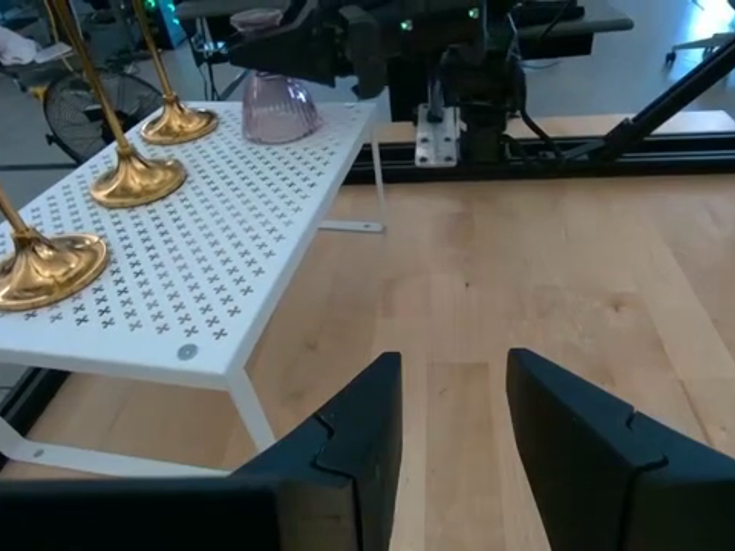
finger-to-white patterned platform gap: 19.1 cm
sideways alignment to the brass holder at 51,267: left: 20.7 cm
sensor-to-brass holder at 51,267 distance: 27.3 cm
